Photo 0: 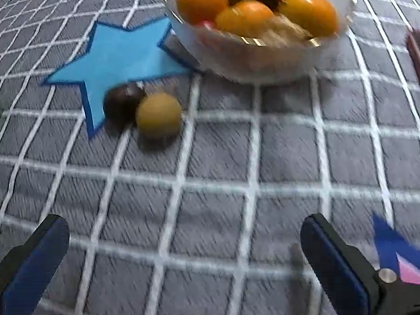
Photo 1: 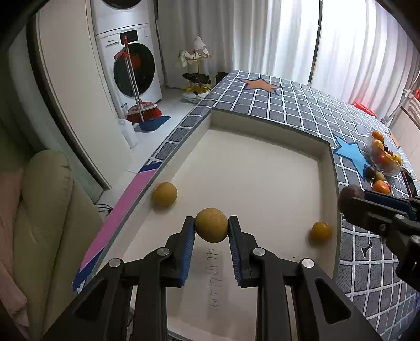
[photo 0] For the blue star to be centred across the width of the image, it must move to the right.
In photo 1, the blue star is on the right.
